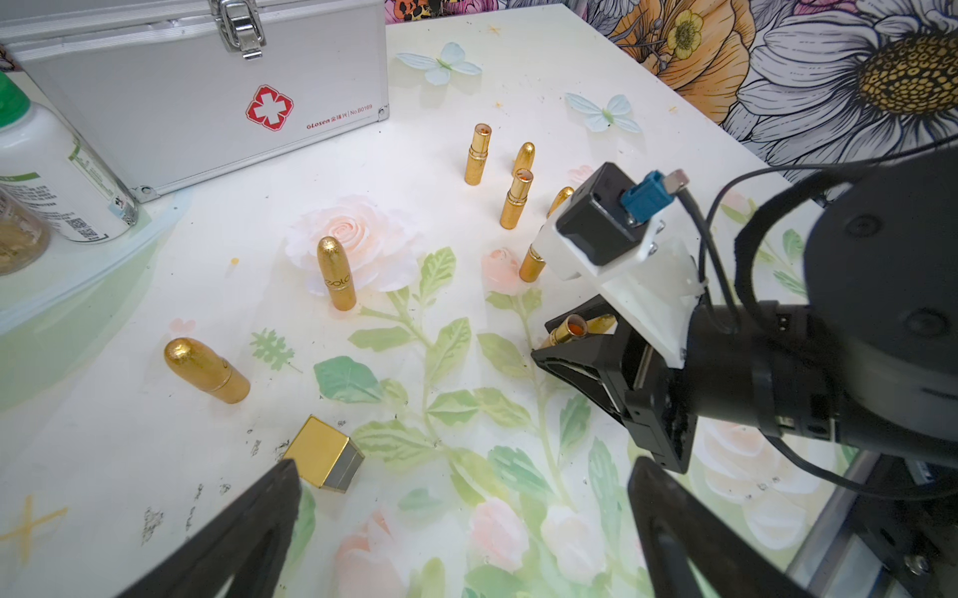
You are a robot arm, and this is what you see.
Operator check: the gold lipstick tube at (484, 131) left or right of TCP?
Looks like right.
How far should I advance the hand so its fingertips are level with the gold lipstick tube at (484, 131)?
Something like 30.0 centimeters.
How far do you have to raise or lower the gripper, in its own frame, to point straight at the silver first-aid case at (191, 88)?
Move the gripper 10.0 centimeters up.
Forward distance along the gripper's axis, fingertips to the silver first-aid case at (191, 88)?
Roughly 23.5 centimeters ahead of the tips.
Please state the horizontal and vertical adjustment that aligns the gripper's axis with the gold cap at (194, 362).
You'd move 14.6 centimeters left and 2.6 centimeters down.
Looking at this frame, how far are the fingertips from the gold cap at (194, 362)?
Roughly 16.9 centimeters.
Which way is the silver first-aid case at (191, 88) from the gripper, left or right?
Confirmed: left.
